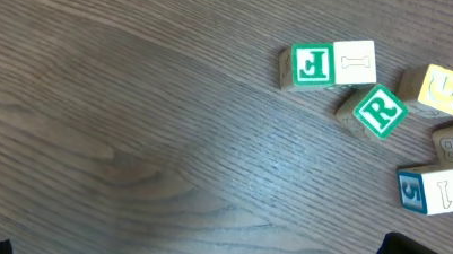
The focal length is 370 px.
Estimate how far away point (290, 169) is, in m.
0.28
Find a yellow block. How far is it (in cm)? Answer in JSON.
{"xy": [442, 89], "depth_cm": 25.5}
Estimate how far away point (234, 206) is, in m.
0.28
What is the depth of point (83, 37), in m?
0.29
